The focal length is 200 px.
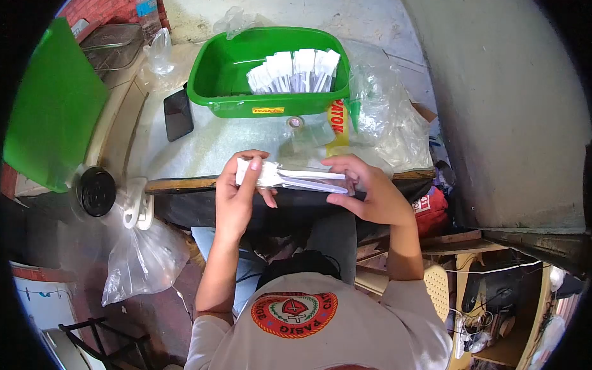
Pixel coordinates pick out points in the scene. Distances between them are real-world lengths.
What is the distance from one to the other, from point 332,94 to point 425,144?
0.286m

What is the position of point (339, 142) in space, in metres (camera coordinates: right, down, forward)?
(0.110, -0.108, 0.474)

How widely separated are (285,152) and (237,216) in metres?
0.240

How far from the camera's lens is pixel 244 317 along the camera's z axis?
10.11 inches

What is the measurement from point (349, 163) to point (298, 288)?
298 mm

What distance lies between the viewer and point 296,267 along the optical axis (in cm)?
47.6

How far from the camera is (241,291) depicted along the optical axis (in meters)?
0.459

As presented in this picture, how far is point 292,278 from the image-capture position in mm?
421

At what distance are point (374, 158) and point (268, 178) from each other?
0.273 m

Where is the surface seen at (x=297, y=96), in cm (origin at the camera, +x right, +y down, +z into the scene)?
(0.3, -20.1, 41.3)

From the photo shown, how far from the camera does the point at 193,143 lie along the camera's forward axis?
0.445 meters

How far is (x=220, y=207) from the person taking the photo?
255 millimetres

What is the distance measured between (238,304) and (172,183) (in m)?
0.339

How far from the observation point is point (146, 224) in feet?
1.346

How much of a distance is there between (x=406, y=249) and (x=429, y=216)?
3.097 ft

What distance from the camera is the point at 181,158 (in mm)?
431

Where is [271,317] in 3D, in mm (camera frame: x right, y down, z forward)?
(-40, 206, 251)

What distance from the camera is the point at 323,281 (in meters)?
0.416
